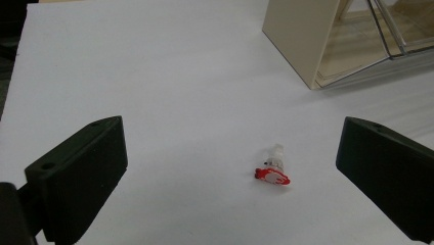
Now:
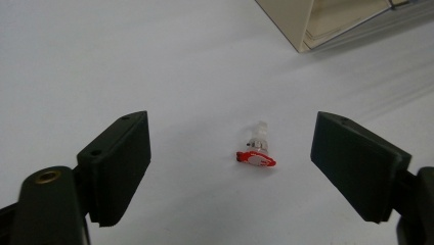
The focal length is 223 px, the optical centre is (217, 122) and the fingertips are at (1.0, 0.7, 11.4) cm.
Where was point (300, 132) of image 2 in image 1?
[313, 156]
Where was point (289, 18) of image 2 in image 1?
[303, 60]
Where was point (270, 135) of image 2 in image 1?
[285, 157]
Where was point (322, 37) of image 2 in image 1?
[332, 77]
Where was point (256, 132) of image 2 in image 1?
[273, 153]
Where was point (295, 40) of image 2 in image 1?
[308, 79]
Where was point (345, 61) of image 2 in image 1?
[352, 100]
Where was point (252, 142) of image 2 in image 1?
[269, 161]
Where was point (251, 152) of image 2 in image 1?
[269, 169]
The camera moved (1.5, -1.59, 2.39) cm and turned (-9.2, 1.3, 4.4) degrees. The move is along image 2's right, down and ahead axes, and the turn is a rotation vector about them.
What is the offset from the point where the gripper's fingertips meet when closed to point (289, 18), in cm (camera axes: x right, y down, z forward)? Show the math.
Same point in image 1: (303, 60)
Lens distortion: small
With the camera's turn undone = (303, 60) rotated by (9.2, -1.3, -4.4) degrees = (296, 13)
Parallax in x = 296 − 289 = 7 px, too small to triangulate
Estimated depth ≈ 22.5 cm
Right of the camera = (x − centre x) × depth / focal length = (289 − 217) × 22.5 / 223 = 7.3 cm
Down from the camera = (y − centre y) × depth / focal length = (18 − 122) × 22.5 / 223 = -10.5 cm
From the fingertips = (right, down, depth) − fingertips = (7.3, -10.5, 22.5) − (1.0, 0.7, 11.4) = (6.3, -11.2, 11.1) cm
Is that point where the fingertips would close? no
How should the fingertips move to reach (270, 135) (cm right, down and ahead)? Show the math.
Same point in image 1: (285, 157)
Lens distortion: small
With the camera's turn undone = (285, 157) rotated by (9.2, -1.3, -4.4) degrees = (280, 116)
Parallax in y = 116 − 135 = -19 px
Pixels from centre = 116 − 122 = -6 px
Depth = (focal length × move down − pixels from centre × move ahead) / parallax = (223 × (-1.59) − (-6) × 2.39) / (-19) = (-354.57 − (-14.34)) / (-19) = -340.23 / (-19) = 17.9 cm
Right of the camera = (x − centre x) × depth / focal length = (270 − 217) × 17.9 / 223 = 4.3 cm
Down from the camera = (y − centre y) × depth / focal length = (135 − 122) × 17.9 / 223 = 1.0 cm
From the fingertips = (right, down, depth) − fingertips = (4.3, 1.0, 17.9) − (1.0, 0.7, 11.4) = (3.3, 0.3, 6.5) cm
Is that point where the fingertips would close? no
